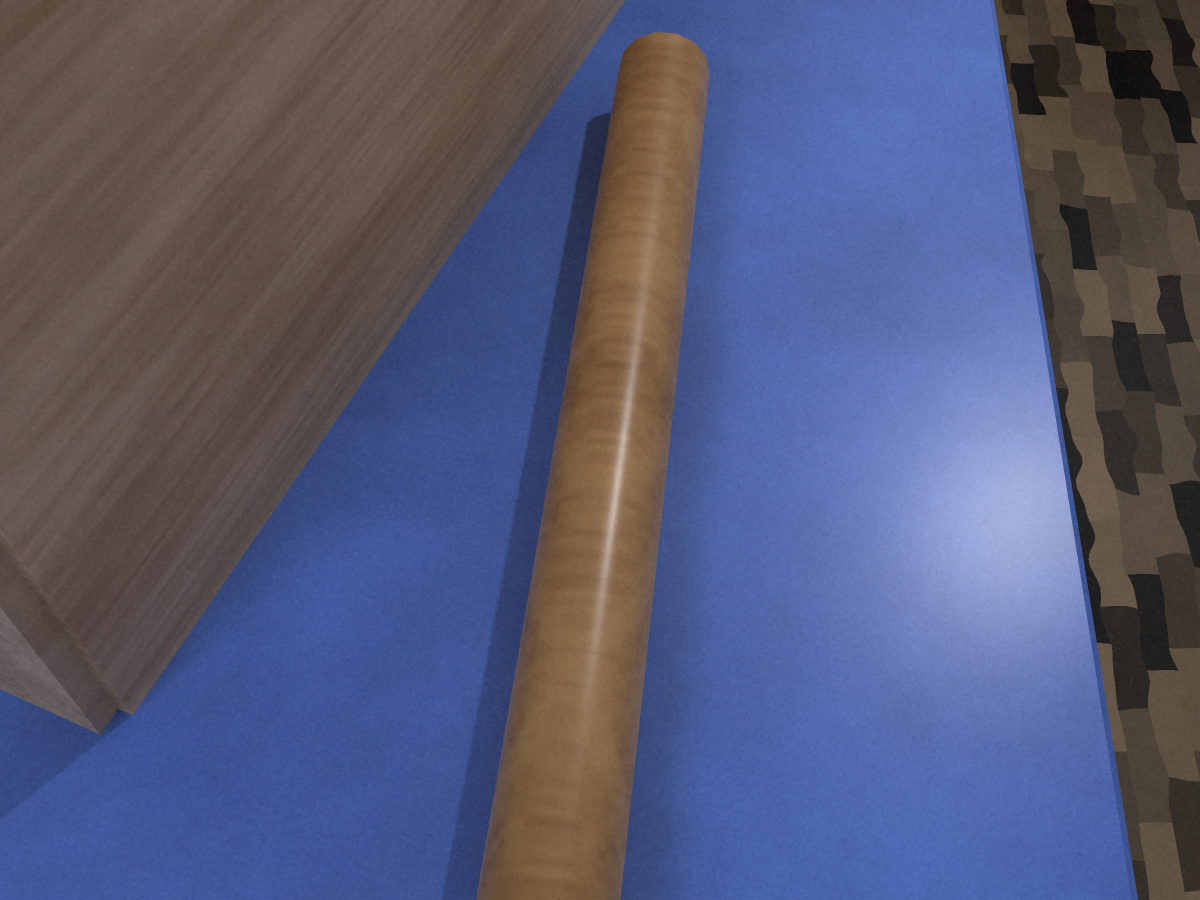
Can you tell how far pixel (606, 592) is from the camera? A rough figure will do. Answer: 25 cm from the camera.
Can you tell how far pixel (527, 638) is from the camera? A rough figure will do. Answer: 25 cm from the camera.
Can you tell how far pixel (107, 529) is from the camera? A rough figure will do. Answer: 23 cm from the camera.
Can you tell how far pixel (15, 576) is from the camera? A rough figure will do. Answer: 21 cm from the camera.
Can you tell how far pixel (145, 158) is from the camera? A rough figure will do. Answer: 20 cm from the camera.
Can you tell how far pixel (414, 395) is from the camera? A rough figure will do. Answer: 31 cm from the camera.
